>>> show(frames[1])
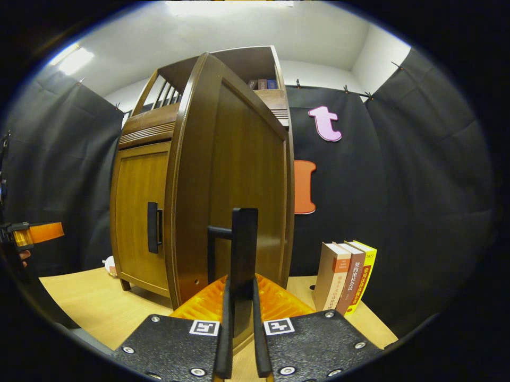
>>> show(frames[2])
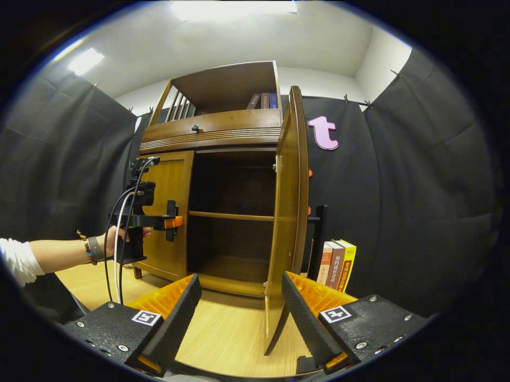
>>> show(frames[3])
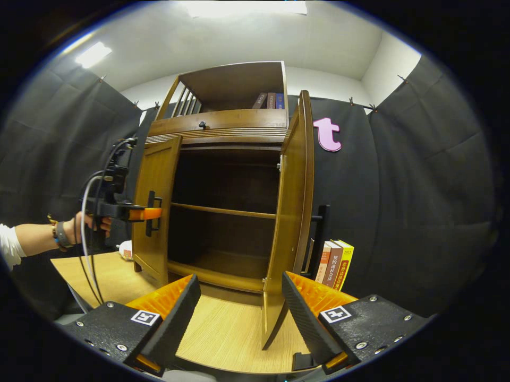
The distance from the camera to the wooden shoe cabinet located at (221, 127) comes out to 21 inches.
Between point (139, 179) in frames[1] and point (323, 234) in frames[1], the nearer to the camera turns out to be point (139, 179) in frames[1].
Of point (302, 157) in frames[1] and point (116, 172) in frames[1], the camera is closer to point (116, 172) in frames[1].
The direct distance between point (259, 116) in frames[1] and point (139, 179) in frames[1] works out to 15 inches.
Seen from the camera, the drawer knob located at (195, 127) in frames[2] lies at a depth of 20 inches.
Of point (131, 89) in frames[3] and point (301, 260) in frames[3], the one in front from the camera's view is point (301, 260) in frames[3].
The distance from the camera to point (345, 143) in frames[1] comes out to 32 inches.
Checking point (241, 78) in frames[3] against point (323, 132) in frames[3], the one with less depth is point (241, 78) in frames[3].
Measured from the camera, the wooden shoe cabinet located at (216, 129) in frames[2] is 20 inches away.
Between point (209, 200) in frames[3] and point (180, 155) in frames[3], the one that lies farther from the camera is point (209, 200) in frames[3].
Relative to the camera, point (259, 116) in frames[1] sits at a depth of 10 inches.
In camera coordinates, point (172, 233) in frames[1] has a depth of 4 inches.
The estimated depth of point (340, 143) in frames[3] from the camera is 37 inches.
